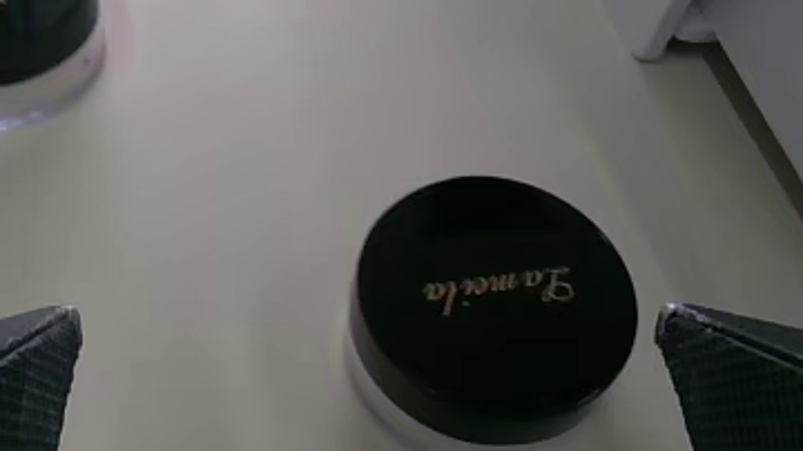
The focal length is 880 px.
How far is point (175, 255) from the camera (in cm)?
18.7
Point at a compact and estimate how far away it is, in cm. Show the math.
Pixel: (494, 300)
Endpoints: (379, 420), (583, 216)
Size in the image = sqrt((583 - 379)^2 + (420 - 216)^2) = 288 px
Real size: about 5.3 cm
Depth = focal length * real size / size in the image = 880 * 5.3 / 288 = 16.2 cm
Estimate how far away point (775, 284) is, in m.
0.185
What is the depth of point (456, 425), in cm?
15.0
